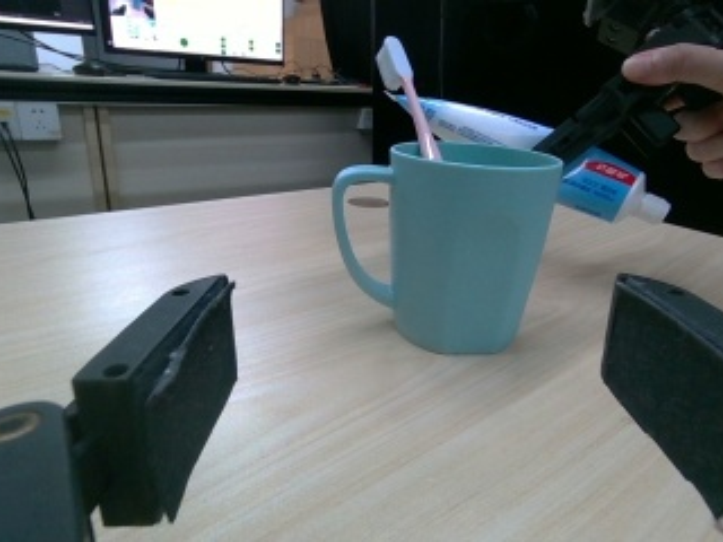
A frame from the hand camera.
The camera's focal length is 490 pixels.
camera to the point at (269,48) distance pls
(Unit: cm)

The point at (269,48) sits about 175.8 cm away.

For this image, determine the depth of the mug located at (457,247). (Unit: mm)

The depth is 231 mm.

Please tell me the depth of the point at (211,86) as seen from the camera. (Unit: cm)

I'd say 114.2 cm.

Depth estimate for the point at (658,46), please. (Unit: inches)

It's about 11.5 in away.

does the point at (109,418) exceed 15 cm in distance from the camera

no

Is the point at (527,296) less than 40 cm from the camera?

yes

